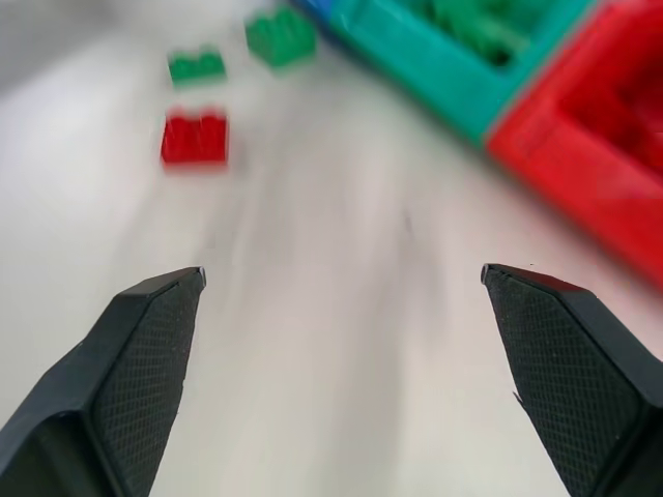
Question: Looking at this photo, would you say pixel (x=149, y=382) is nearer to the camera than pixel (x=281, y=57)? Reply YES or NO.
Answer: YES.

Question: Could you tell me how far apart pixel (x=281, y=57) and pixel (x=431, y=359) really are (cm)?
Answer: 19.6 cm.

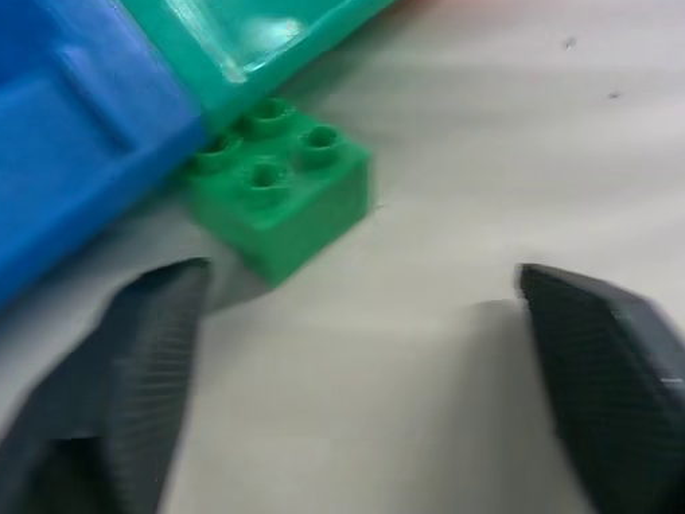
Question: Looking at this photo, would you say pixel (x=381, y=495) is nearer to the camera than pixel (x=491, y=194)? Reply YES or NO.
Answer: YES.

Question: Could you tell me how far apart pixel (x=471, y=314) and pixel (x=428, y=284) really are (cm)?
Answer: 1.2 cm.

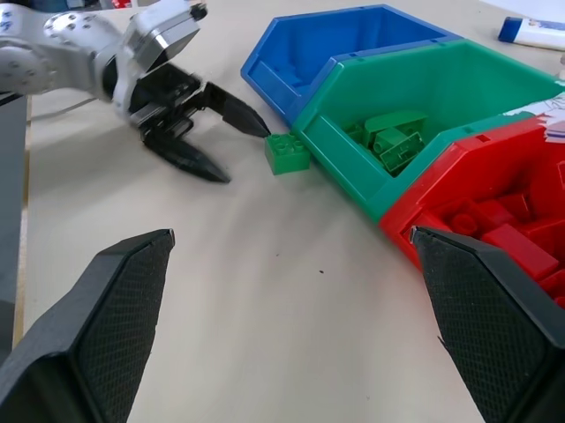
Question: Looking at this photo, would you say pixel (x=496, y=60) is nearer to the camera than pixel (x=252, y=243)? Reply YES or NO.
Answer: NO.

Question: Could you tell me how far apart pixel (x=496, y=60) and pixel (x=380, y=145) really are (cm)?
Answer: 12.5 cm.

